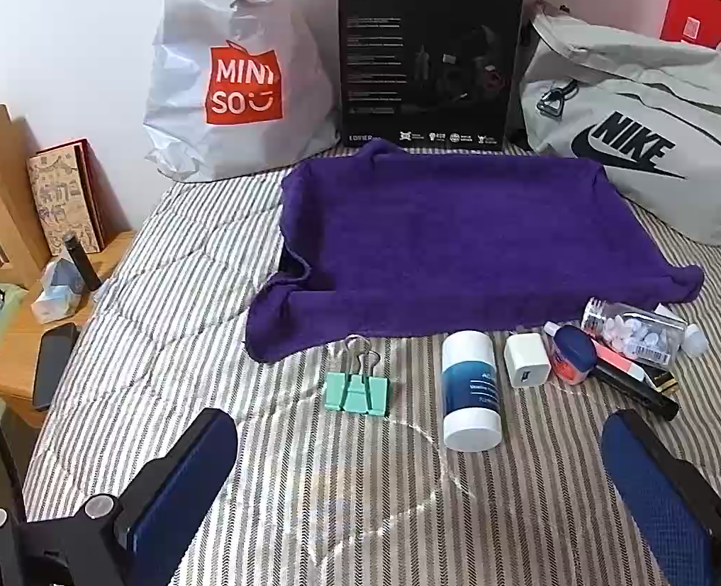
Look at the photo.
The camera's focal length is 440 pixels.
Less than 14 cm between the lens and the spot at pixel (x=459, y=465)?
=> No.
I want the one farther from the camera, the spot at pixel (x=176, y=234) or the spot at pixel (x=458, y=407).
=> The spot at pixel (x=176, y=234).
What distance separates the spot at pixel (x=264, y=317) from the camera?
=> About 31 cm.
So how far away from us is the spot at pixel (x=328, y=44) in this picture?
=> About 47 cm.
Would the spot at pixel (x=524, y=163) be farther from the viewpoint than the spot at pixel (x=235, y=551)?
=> Yes.
